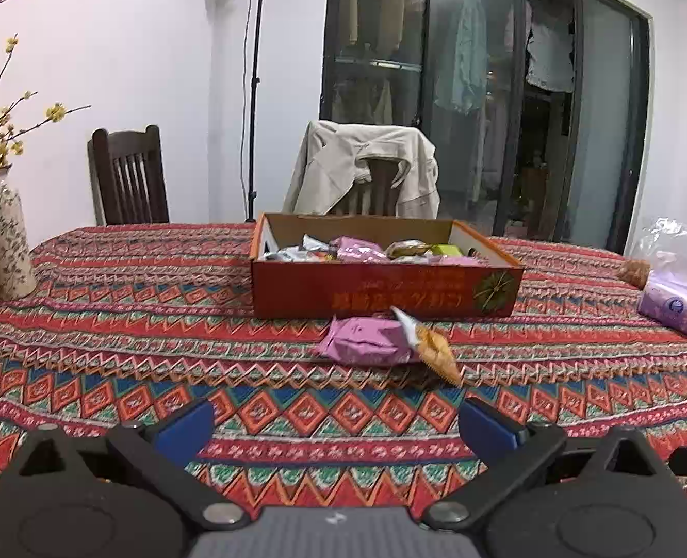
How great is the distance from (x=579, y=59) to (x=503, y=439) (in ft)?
9.229

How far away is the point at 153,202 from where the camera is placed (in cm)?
114.4

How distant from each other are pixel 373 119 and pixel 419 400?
8.106 feet

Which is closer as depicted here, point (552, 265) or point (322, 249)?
point (322, 249)

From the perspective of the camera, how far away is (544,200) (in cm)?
356.2

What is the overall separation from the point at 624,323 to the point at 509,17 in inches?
96.67

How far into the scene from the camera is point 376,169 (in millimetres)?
1411

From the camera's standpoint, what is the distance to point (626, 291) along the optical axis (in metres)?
0.607

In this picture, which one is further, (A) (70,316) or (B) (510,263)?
(B) (510,263)

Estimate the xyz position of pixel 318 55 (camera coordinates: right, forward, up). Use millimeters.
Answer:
(-127, 1797, 1190)

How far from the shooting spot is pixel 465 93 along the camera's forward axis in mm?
2400

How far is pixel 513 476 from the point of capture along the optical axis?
67 millimetres

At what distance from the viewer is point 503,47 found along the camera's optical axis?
7.069 feet

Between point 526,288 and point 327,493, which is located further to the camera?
point 526,288

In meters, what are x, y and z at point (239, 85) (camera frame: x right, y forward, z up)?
(-0.532, 1.778, 1.014)

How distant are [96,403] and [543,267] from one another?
0.731m

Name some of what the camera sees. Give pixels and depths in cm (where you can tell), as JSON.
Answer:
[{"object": "red cardboard box", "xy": [382, 288], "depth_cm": 41.9}, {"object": "pink packet", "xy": [364, 342], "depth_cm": 34.8}, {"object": "orange-gold packet", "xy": [431, 347], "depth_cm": 32.7}, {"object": "jacket", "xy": [361, 175], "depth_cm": 140.3}, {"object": "purple tissue pack", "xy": [676, 304]}, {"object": "table", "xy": [134, 324], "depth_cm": 37.9}]

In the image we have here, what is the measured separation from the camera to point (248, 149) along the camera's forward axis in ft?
5.766
